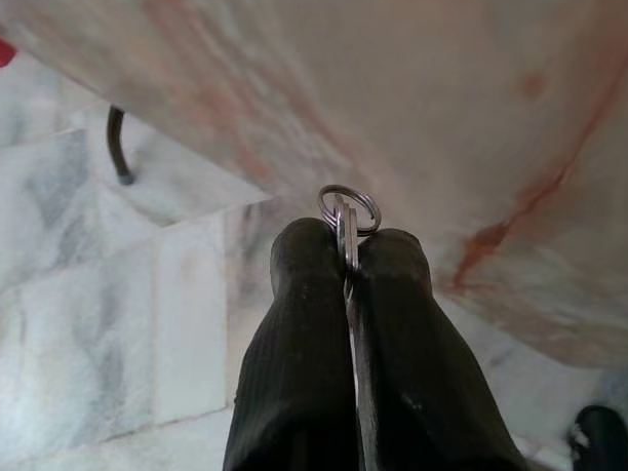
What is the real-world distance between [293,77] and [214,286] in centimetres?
54.3

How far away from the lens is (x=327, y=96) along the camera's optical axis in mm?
198

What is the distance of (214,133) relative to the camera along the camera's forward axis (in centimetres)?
34.3

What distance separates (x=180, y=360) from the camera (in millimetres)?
664

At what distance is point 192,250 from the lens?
0.717 metres

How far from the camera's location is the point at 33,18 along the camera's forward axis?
1.189ft

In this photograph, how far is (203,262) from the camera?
709 mm

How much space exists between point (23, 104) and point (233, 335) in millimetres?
653

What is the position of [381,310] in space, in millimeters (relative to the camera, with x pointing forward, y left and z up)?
(66, -11, -12)

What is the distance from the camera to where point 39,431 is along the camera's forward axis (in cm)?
65.5

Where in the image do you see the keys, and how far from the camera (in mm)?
[348, 213], 99 mm

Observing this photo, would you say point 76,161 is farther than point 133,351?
Yes

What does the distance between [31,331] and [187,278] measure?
0.284m

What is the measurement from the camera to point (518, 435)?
0.597 metres

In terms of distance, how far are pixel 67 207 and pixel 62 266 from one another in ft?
0.368

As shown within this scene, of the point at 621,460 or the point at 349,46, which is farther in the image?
the point at 621,460

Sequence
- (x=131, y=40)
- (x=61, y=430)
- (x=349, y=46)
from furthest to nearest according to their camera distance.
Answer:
(x=61, y=430)
(x=131, y=40)
(x=349, y=46)

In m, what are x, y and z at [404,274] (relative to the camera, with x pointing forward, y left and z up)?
(0.076, -0.017, -0.007)
